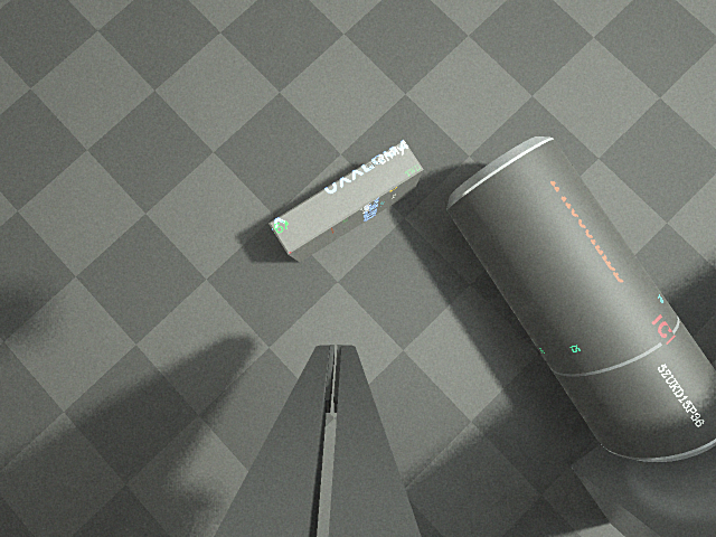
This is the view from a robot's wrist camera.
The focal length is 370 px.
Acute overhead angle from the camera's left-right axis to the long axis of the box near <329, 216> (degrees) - 32°
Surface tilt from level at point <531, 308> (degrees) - 67°
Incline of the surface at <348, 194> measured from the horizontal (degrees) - 0°
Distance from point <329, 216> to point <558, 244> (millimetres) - 92 millimetres
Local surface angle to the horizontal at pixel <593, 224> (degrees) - 19°
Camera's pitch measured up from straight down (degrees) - 5°
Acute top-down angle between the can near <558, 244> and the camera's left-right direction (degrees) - 58°
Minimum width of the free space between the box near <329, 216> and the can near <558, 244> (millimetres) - 16 millimetres
